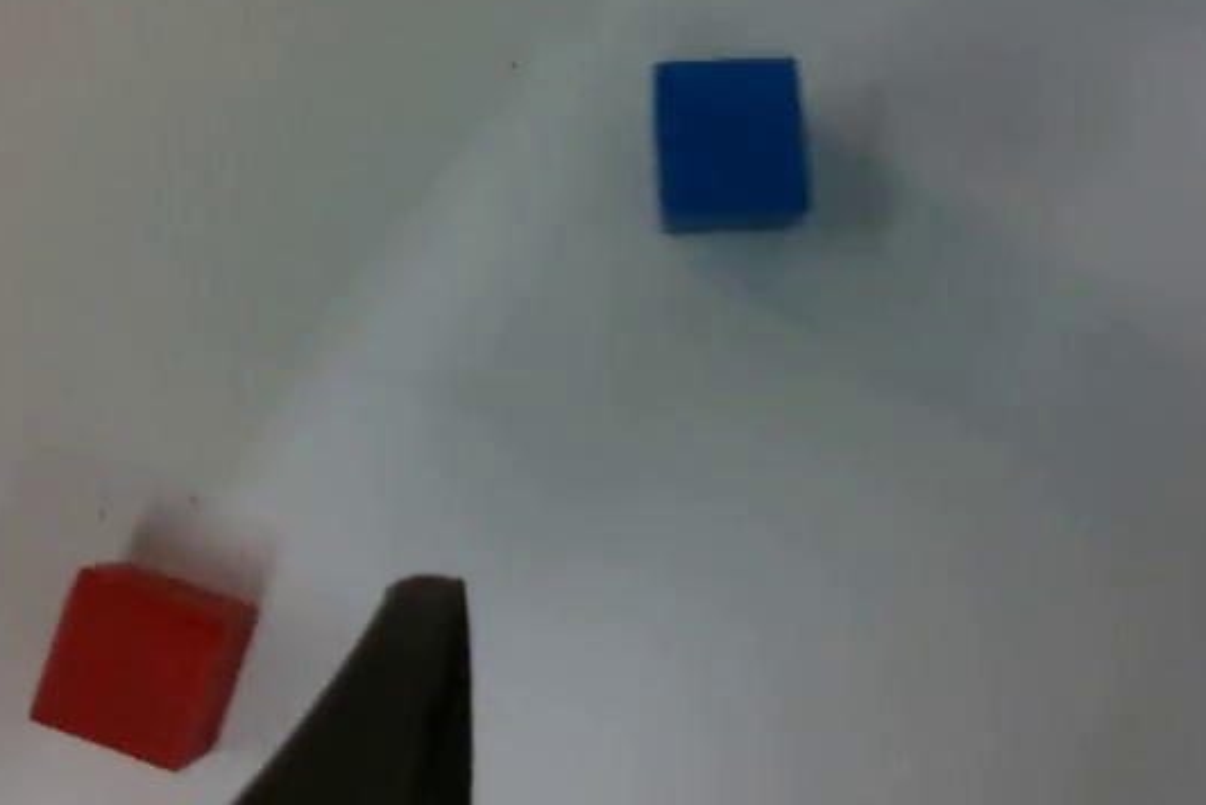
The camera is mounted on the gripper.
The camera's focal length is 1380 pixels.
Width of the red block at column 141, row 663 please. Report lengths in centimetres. 3.7 cm, roughly.
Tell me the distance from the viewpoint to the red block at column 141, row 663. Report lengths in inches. The depth is 10.0 in.
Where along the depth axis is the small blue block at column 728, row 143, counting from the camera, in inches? 10.6 in from the camera.
